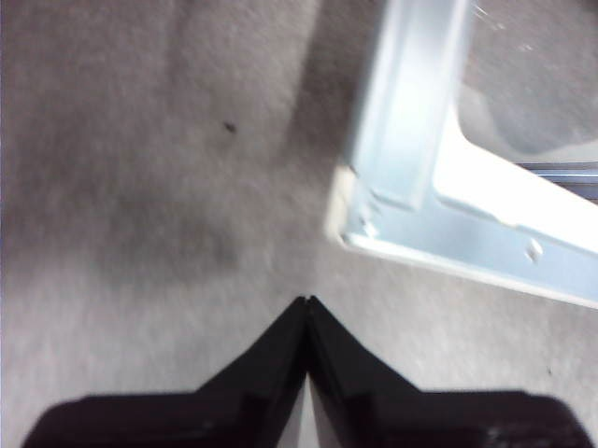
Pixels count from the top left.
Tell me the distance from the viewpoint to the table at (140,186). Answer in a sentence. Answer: The z-distance from the camera to the table at (140,186) is 12.7 centimetres.
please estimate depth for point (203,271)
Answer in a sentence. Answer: In camera coordinates, point (203,271) has a depth of 13.9 centimetres.
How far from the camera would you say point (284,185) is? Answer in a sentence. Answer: From where the picture was taken, point (284,185) is about 15.0 centimetres away.
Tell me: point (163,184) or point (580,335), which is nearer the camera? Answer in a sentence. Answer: Of point (163,184) and point (580,335), the shallower in depth is point (163,184).
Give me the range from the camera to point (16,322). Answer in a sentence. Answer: The distance between the camera and point (16,322) comes out to 11.4 centimetres.
